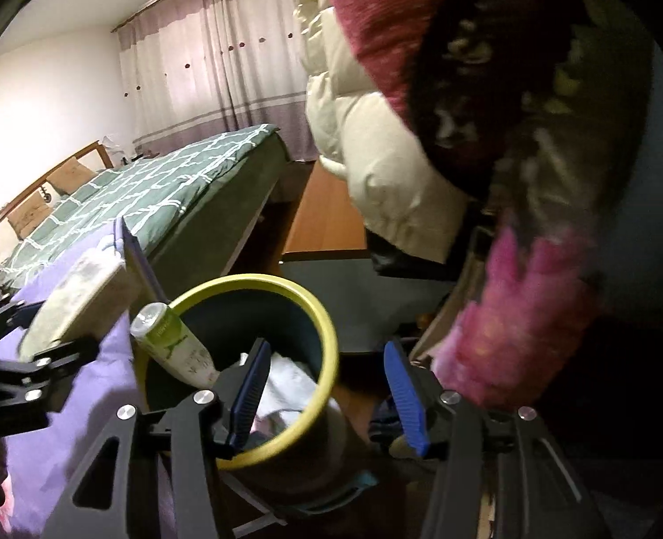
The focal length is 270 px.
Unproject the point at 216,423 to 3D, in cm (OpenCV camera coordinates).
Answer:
(-3.3, 4.4, 6.4)

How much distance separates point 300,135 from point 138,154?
7.025ft

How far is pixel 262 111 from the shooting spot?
2385 mm

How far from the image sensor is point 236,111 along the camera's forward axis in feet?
7.851

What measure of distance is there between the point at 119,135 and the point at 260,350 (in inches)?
145.49

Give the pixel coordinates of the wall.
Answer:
[41,117]

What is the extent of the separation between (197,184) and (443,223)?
44.37 inches

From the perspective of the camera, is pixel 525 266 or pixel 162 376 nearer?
pixel 525 266

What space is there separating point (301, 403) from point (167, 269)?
70.8 centimetres

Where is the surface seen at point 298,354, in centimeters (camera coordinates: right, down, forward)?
(-4.5, 11.5, 35.6)

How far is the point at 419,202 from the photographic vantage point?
0.165 meters

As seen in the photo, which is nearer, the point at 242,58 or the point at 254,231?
the point at 254,231

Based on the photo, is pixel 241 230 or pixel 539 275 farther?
pixel 241 230

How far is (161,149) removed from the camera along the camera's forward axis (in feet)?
8.481

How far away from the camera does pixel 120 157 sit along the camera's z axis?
7.579ft

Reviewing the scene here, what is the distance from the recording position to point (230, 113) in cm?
240.8

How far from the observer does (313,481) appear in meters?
0.337

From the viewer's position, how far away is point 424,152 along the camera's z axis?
0.122 m
